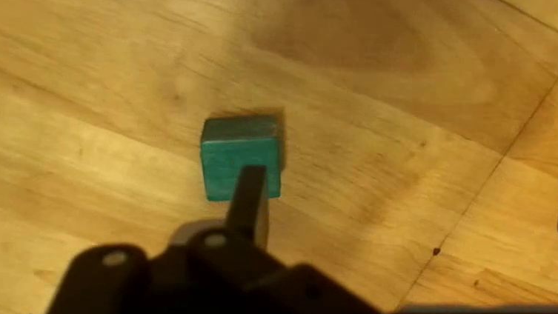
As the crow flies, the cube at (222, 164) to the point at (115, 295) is 0.183 m.
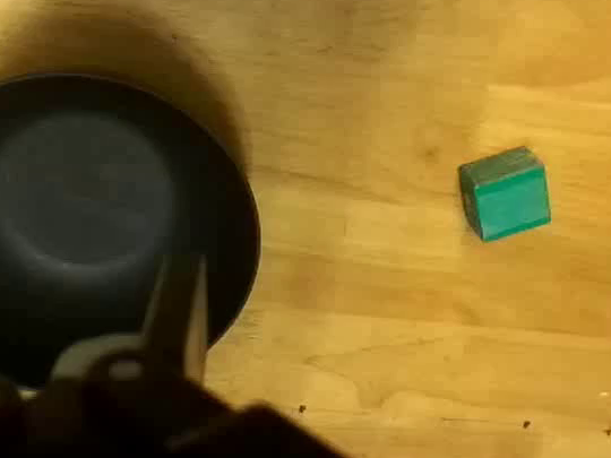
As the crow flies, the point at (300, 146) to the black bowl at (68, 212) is 0.126 m.
